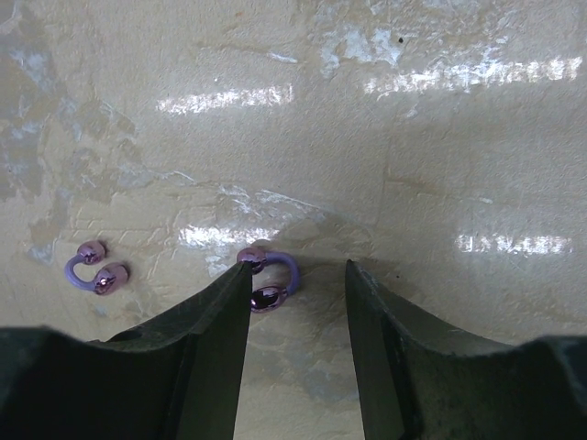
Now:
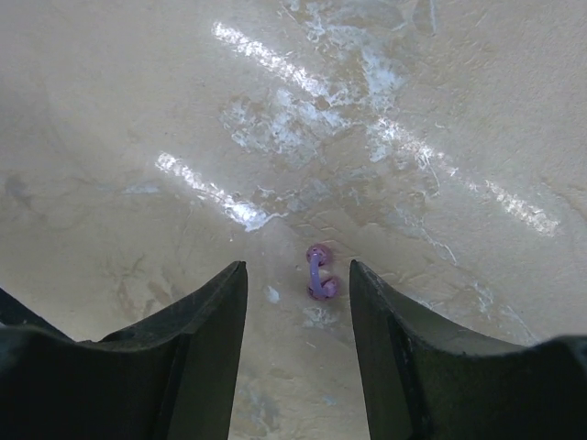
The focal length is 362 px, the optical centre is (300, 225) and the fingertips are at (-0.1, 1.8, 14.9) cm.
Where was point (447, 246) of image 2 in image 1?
[178, 171]
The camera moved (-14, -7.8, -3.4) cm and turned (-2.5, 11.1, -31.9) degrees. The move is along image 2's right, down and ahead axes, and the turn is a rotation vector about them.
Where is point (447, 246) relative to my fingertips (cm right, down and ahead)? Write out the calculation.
Match in image 1: (178, 171)
Lens distortion: small
With the camera's turn undone = (178, 171) rotated by (2.5, -11.1, 31.9) degrees = (153, 69)
Shift in x = 153 - 447 = -294 px
Pixels from centre = 153 - 300 = -147 px
Depth = (focal length × move right - pixels from centre × move ahead) / shift = (362 × (-14) - (-147) × (-3.4)) / (-294) = (-5068 - 499.8) / (-294) = -5567.8 / (-294) = 18.9 cm
Right of the camera = (x - centre x) × depth / focal length = (447 - 300) × 18.9 / 362 = 7.7 cm
Down from the camera = (y - centre y) × depth / focal length = (246 - 225) × 18.9 / 362 = 1.1 cm
From the fingertips = (right, down, depth) - fingertips = (7.7, 1.1, 18.9) - (-0.1, 1.8, 14.9) = (7.8, -0.7, 4.0) cm
Between the fingers? no
